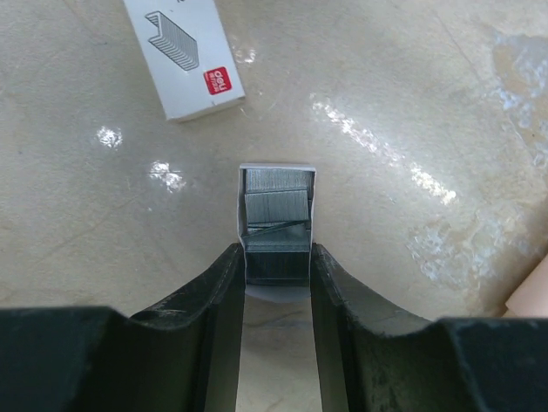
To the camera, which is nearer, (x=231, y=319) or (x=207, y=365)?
(x=207, y=365)

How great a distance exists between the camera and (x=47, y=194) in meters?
0.149

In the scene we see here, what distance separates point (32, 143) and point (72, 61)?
0.038 meters

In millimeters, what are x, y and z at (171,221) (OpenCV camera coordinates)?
(-45, 7, 150)

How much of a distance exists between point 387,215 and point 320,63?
7.0 cm

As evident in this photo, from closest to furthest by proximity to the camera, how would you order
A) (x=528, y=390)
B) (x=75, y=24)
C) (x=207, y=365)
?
(x=528, y=390) < (x=207, y=365) < (x=75, y=24)

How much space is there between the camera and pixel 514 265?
152mm

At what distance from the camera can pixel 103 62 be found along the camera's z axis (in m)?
0.139

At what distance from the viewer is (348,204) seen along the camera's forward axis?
148 mm

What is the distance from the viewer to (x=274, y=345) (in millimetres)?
161

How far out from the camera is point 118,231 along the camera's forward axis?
0.151 metres

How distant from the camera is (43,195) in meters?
0.149

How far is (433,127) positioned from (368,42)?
44 millimetres

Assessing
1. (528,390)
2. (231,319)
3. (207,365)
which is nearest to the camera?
(528,390)

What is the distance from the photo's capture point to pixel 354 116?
142 millimetres

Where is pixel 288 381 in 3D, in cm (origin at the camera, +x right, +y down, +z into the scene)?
(0.7, 8.5, 16.4)

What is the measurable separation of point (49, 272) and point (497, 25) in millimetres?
218

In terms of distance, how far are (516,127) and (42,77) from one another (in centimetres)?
19.7

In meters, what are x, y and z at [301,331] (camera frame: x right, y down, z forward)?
(0.013, 0.059, 0.159)

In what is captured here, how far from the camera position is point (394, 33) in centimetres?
13.6

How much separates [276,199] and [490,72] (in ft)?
0.335

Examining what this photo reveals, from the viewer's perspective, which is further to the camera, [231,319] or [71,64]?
[71,64]
